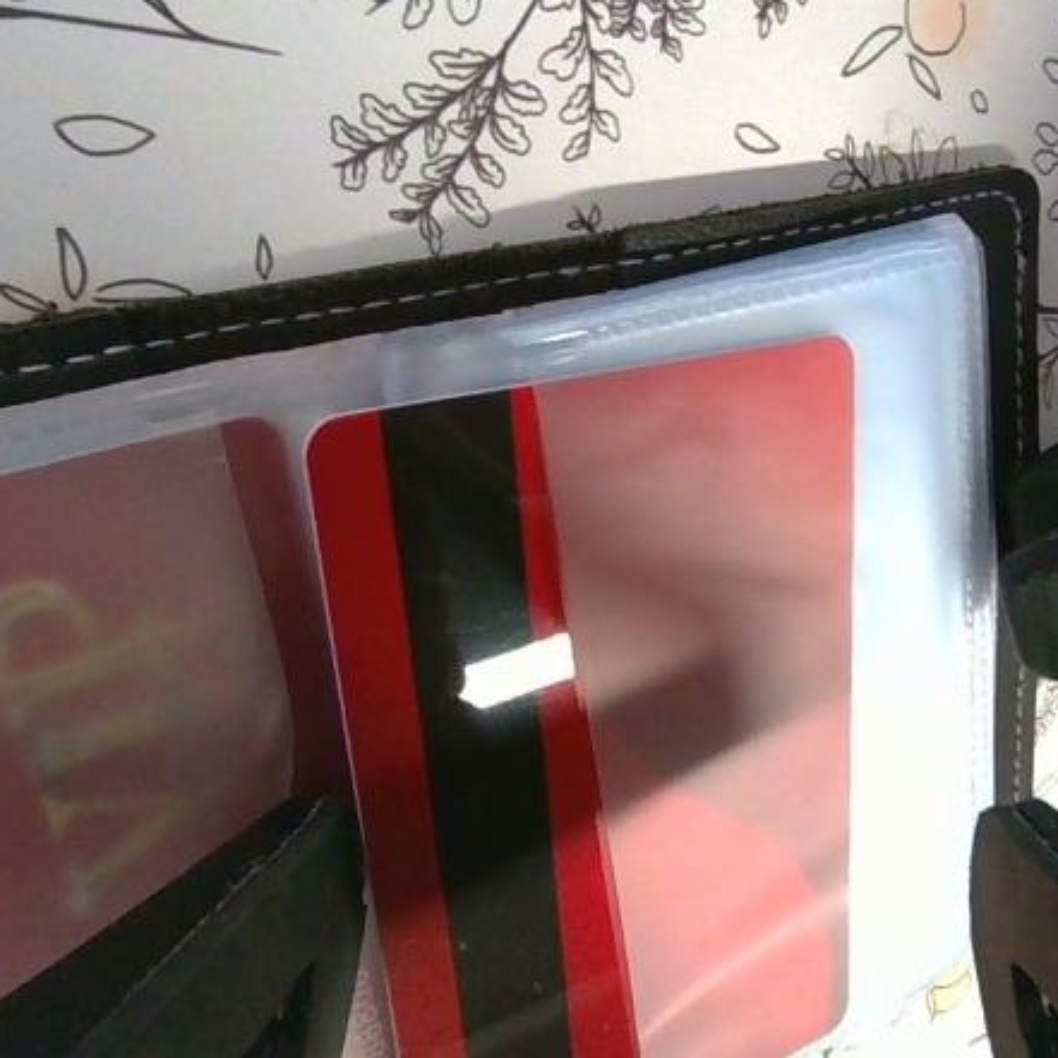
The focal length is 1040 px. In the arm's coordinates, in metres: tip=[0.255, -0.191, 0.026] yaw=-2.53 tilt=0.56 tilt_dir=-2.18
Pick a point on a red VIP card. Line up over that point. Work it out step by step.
Red VIP card: at (584, 529)
Spot straight below the gripper: (596, 781)
Gap right in the image ≈ 0.000 m
Gap up in the image ≈ 0.027 m
Image right, in the arm's axes = (cos(yaw), sin(yaw)) = (cos(-2.53), sin(-2.53)) = (-0.819, -0.574)
Image up, in the arm's axes = (-sin(yaw), cos(yaw)) = (0.574, -0.819)
Move = gap right · image right + gap up · image up = 0.000 · (-0.819, -0.574) + 0.027 · (0.574, -0.819) = (0.015, -0.022) m
Goal = tip + move = (0.255, -0.191) + (0.015, -0.022) = (0.270, -0.213) m
Distance to move = √(0.015² + (-0.022)²) = 0.027 m
Lined up to begin with (within 0.02 m)? 0.027 ≥ 0.02, so no
